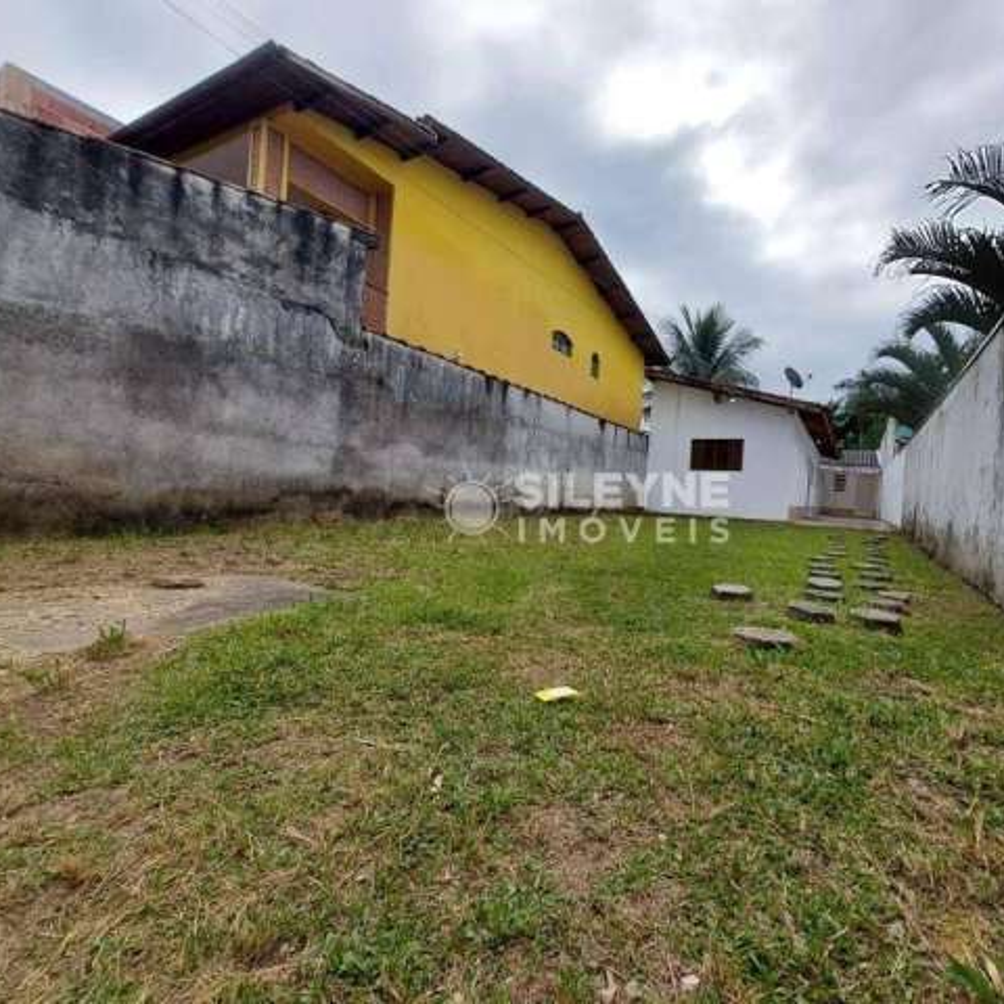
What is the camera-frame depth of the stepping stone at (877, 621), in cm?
322.4
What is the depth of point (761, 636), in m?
2.74
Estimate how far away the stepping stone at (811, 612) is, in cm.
337.1
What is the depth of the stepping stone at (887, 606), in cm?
372.7
